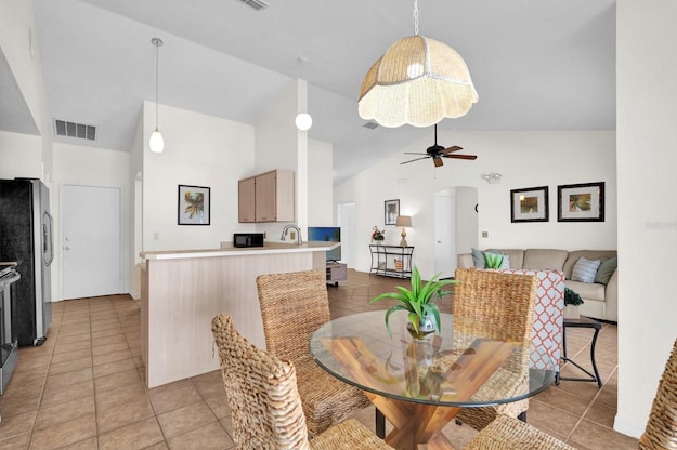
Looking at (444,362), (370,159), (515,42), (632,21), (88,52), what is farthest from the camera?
(370,159)

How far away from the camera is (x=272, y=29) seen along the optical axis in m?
3.38

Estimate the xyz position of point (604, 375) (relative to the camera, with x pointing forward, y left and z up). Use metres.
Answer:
(2.63, -2.13, -1.21)

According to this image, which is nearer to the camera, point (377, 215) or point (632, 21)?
point (632, 21)

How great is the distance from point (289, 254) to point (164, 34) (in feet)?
9.35

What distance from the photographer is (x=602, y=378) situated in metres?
2.58

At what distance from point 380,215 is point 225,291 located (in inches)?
234

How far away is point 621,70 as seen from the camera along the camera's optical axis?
1.92 meters

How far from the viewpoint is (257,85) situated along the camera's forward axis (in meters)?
4.68

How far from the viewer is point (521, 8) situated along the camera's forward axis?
243 cm

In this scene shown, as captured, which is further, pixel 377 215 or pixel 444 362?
pixel 377 215

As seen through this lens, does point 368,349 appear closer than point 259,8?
Yes

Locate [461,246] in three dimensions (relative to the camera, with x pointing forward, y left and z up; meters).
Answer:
(7.73, -2.91, -0.50)

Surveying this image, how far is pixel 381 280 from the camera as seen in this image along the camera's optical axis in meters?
7.41

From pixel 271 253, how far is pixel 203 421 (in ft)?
4.69

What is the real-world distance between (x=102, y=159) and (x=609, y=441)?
718cm

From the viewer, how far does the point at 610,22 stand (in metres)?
2.37

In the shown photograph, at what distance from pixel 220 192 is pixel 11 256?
8.85ft

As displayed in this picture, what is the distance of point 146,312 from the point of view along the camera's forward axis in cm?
257

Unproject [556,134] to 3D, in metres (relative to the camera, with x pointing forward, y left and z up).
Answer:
(5.34, -3.55, 1.47)

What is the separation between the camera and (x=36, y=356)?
299cm

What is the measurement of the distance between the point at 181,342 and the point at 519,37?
378 centimetres

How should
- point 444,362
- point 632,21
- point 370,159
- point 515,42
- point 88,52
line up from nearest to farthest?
1. point 444,362
2. point 632,21
3. point 515,42
4. point 88,52
5. point 370,159
